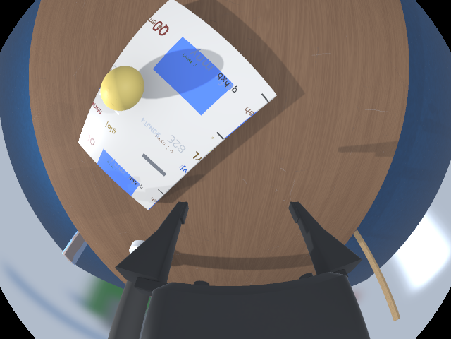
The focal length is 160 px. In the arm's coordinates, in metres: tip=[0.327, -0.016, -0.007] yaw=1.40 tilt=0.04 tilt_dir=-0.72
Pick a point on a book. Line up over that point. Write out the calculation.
Book: pixel (173, 104)
Going straight down, the gripper lands at: (236, 158)
Error right in the image ≈ -0.059 m
Error up in the image ≈ 0.062 m
Image right, in the arm's axes = (cos(yaw), sin(yaw)) = (cos(1.40), sin(1.40)) = (0.170, 0.985)
Image up, in the arm's axes = (-sin(yaw), cos(yaw)) = (-0.985, 0.170)
Move = error right × image right + error up × image up = -0.059 × (0.170, 0.985) + 0.062 × (-0.985, 0.170) = (-0.071, -0.048) m
Goal = tip + move = (0.327, -0.016) + (-0.071, -0.048) = (0.256, -0.064) m
Distance to move = √((-0.071)² + (-0.048)²) = 0.086 m
Lined up before the move (within 0.02 m)? 0.086 ≥ 0.02, so no
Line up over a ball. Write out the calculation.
Ball: pixel (122, 88)
Going straight down, the gripper lands at: (236, 158)
Error right in the image ≈ -0.087 m
Error up in the image ≈ 0.081 m
Image right, in the arm's axes = (cos(yaw), sin(yaw)) = (cos(1.40), sin(1.40)) = (0.170, 0.985)
Image up, in the arm's axes = (-sin(yaw), cos(yaw)) = (-0.985, 0.170)
Move = error right × image right + error up × image up = -0.087 × (0.170, 0.985) + 0.081 × (-0.985, 0.170) = (-0.095, -0.072) m
Goal = tip + move = (0.327, -0.016) + (-0.095, -0.072) = (0.232, -0.088) m
Distance to move = √((-0.095)² + (-0.072)²) = 0.119 m
Lined up before the move (within 0.02 m)? 0.119 ≥ 0.02, so no
